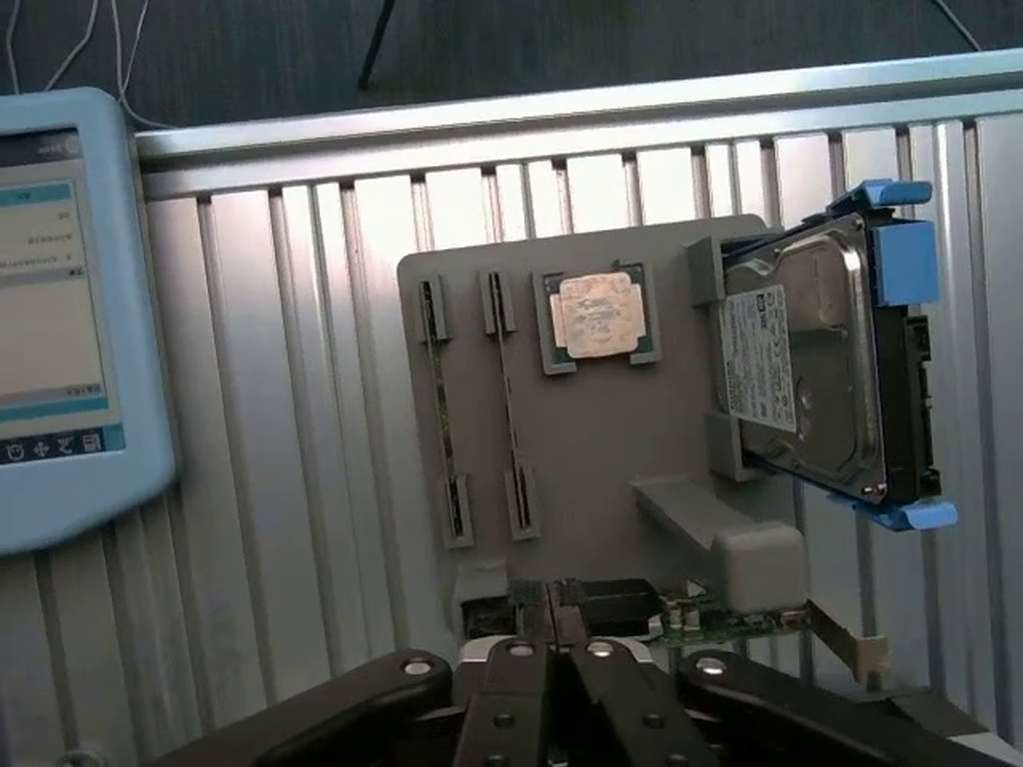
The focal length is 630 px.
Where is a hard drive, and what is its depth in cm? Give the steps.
Pixel: (822, 384)
Endpoints: (819, 219), (831, 487)
Span in the image = √((831 − 819)² + (487 − 219)²) = 268 px
True span ≈ 10.2 cm
Distance = focal length × true span / span in the image = 630 × 10.2 / 268 = 24.0 cm
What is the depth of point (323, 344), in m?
0.352
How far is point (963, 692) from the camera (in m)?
0.378
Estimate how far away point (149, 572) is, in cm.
35.6
